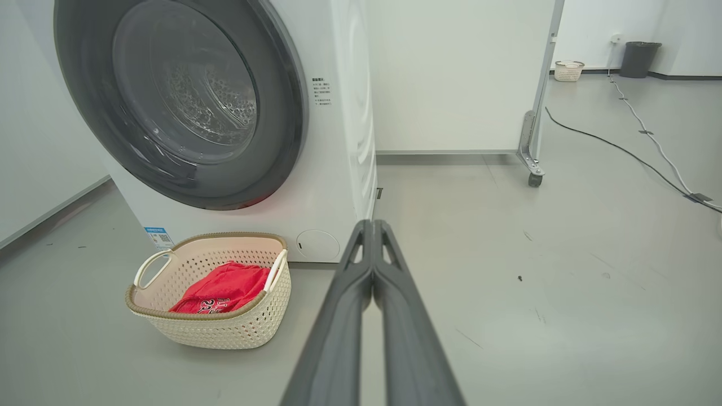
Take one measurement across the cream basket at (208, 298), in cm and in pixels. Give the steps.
Actual size ≈ 25.3 cm
Edges: (208, 234), (208, 348)
Apparent size = 348 − 234 = 114 px
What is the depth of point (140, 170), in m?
0.53
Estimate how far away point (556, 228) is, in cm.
76.3
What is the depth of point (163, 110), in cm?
50.8
